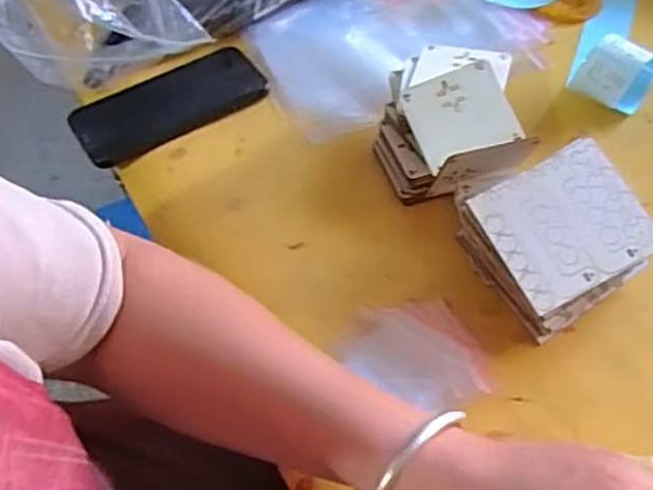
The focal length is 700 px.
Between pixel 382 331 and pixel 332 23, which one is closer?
pixel 382 331

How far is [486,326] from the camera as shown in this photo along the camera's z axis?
47.2 cm

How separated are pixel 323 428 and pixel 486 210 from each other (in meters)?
0.198

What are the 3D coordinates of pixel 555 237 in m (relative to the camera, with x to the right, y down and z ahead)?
(0.148, -0.005, 0.438)

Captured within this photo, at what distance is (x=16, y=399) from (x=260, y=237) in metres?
0.261

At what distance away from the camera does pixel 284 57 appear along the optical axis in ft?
2.261

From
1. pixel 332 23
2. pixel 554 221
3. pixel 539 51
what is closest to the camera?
pixel 554 221

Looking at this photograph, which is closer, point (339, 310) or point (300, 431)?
point (300, 431)

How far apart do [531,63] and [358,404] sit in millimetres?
430

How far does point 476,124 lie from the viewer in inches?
20.53

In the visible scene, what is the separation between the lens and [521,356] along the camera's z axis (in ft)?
1.492

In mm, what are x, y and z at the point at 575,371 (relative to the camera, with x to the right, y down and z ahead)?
(163, 82, 440)

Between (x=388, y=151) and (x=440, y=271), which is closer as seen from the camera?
(x=440, y=271)

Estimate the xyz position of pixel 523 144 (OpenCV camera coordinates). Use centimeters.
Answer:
(14.1, -7.1, 48.8)

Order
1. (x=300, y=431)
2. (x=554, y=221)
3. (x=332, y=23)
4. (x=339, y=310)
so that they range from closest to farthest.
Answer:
1. (x=300, y=431)
2. (x=554, y=221)
3. (x=339, y=310)
4. (x=332, y=23)

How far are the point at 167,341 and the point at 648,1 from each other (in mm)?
575

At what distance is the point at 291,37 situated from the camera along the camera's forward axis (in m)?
0.704

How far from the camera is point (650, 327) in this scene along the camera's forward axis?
17.81 inches

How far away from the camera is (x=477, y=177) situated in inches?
20.36

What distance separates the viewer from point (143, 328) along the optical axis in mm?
372

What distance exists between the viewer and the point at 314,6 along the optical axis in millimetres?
723

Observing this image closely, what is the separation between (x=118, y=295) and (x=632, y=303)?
1.083 ft

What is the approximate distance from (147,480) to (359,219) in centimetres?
25.8
